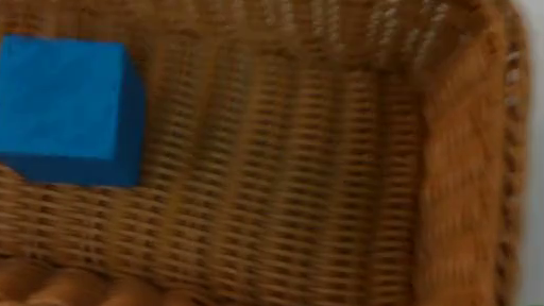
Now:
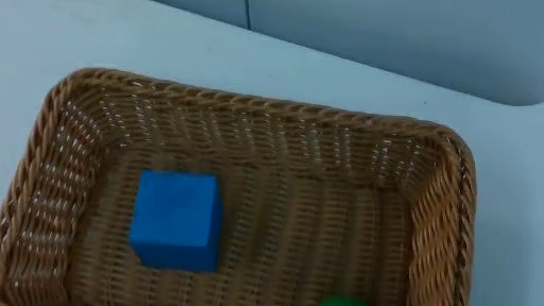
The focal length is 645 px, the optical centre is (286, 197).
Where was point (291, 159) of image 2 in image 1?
[250, 25]
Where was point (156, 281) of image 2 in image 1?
[50, 208]
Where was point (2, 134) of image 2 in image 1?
out of view
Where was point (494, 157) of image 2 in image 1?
[543, 24]
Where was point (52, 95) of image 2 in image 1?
out of view
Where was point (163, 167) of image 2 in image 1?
[56, 34]
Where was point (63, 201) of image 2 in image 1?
out of view
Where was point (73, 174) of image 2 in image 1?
out of view
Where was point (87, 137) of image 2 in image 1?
out of view
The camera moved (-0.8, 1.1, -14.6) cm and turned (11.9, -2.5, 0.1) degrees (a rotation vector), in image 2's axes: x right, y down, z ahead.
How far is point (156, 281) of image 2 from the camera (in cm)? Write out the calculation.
Same point in image 1: (50, 208)
Lens distortion: small
Without the rotation = (50, 208) rotated by (-11.9, 2.5, -0.1) degrees = (76, 344)
Parallax in x = 76 - 156 = -80 px
Pixels from centre = 76 - 286 = -210 px
Depth = (focal length * move right - pixels from centre * move ahead) / parallax = (645 * (-0.8) - (-210) * (-14.6)) / (-80) = (-516 - 3066) / (-80) = -3582 / (-80) = 44.8 cm
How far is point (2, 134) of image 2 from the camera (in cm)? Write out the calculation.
Same point in image 1: out of view, so can't triangulate
Depth by eye ~ 51.7 cm
